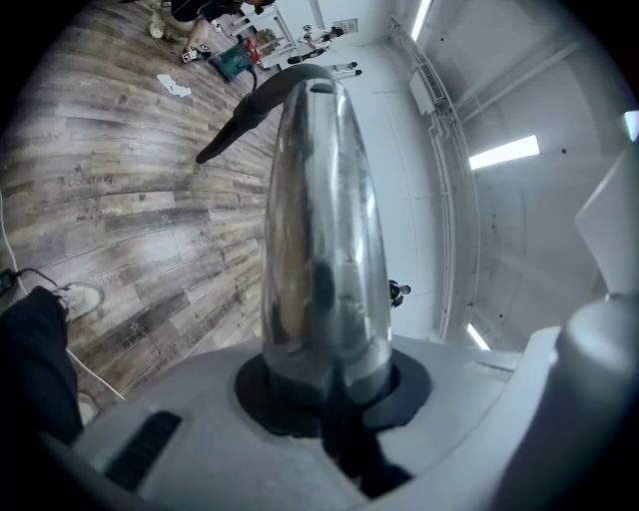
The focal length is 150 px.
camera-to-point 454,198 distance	8 ft
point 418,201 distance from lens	10 ft
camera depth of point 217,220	3 ft
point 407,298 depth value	12 ft
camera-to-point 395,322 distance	13 ft
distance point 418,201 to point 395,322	11 ft
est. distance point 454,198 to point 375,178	6 ft
